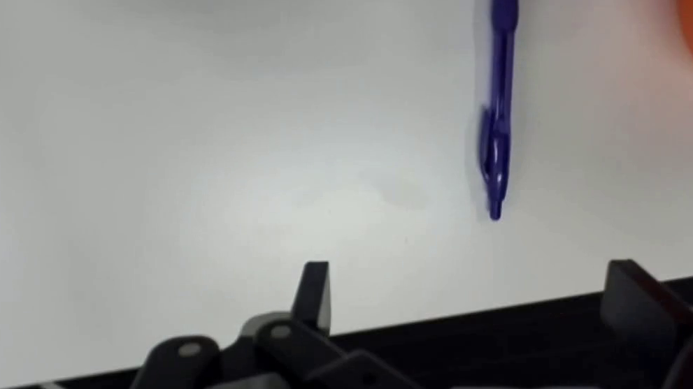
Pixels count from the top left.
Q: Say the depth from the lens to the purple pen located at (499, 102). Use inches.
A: 9.5 in
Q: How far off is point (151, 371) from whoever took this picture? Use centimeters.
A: 10.2 cm
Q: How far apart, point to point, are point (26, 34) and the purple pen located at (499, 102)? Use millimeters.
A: 207 mm
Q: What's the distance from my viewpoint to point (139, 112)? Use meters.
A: 0.237 m
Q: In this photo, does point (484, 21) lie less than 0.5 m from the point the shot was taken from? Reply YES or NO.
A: YES
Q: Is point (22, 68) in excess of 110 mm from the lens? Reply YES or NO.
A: YES
